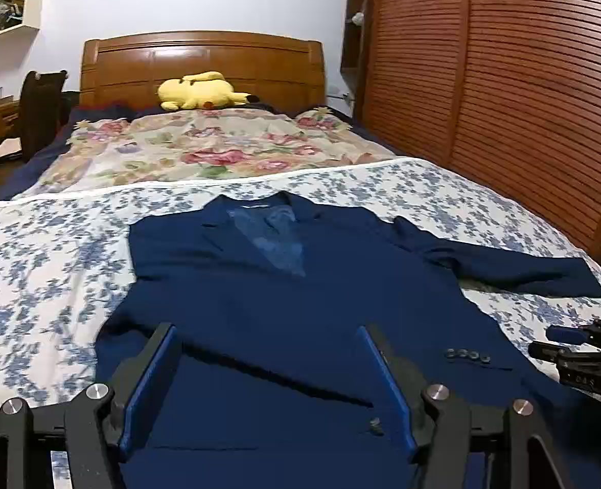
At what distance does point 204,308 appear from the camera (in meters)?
0.325

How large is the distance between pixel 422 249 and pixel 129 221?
0.508 m

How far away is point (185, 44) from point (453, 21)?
1433 mm

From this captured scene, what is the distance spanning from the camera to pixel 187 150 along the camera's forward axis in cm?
99.5

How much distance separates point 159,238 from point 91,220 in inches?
7.73

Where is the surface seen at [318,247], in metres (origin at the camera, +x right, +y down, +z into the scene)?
(0.026, 0.005, 0.471)

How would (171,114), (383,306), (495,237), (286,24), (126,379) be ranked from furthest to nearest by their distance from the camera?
(286,24) > (171,114) > (495,237) > (383,306) > (126,379)

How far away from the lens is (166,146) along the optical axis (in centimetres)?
102.8

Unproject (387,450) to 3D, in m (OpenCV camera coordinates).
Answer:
(0.077, 0.168, 0.216)

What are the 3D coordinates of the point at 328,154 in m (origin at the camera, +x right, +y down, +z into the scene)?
(0.100, -0.306, 1.047)

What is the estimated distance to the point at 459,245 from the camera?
1.562ft

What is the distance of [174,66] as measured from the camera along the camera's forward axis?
151.6cm

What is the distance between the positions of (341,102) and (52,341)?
221.3 centimetres

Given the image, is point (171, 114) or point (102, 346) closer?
point (102, 346)

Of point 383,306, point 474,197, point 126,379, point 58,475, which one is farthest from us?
point 474,197

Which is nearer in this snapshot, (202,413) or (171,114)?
(202,413)

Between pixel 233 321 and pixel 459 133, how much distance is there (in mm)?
1148

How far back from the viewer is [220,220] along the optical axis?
53.7 cm

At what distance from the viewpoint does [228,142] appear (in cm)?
112.1

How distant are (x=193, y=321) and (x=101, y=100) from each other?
69.07 inches

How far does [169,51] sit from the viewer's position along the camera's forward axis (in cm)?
147.7

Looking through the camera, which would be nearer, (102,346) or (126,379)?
(126,379)

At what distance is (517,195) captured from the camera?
865 millimetres
